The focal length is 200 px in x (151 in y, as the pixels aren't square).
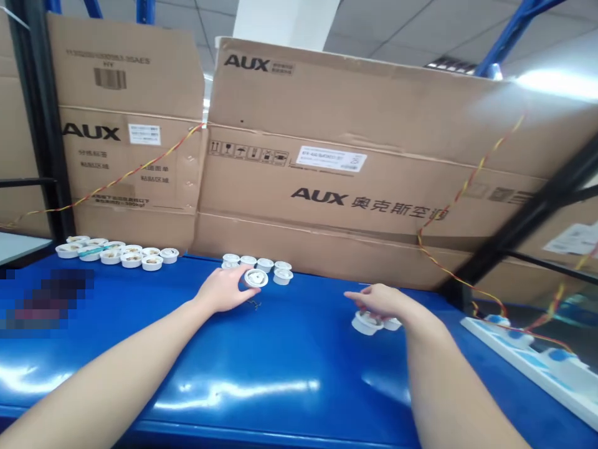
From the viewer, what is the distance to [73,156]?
12.65 inches

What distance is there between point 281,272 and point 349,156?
393 millimetres

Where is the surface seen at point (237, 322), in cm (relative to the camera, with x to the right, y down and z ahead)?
(-11.1, 23.8, 34.2)

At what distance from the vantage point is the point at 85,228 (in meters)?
0.404

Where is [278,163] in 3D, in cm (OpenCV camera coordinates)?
(-4.9, -18.3, 46.2)

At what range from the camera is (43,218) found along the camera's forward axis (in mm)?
336

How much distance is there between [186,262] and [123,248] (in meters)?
0.176

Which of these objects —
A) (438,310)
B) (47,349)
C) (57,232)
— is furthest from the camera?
(438,310)

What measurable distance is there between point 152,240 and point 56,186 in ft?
0.916

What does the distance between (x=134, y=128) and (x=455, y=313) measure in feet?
3.433

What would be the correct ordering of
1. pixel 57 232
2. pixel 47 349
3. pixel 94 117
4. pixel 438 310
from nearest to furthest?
pixel 47 349, pixel 94 117, pixel 57 232, pixel 438 310

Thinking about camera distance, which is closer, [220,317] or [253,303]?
[220,317]

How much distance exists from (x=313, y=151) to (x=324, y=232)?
268 mm

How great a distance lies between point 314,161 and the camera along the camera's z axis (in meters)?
0.476

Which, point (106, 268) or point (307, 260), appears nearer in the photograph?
point (106, 268)

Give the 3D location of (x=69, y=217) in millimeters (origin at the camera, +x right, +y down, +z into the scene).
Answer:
(-602, -26, 373)

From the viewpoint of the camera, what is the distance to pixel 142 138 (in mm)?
349

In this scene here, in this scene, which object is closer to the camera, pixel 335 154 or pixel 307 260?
pixel 335 154

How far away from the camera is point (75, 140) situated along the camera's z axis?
311 mm

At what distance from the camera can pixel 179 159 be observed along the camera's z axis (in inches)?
15.56

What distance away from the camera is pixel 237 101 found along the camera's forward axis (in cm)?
39.7

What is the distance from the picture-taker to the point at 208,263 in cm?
55.4

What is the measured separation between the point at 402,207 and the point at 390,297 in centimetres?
29.3
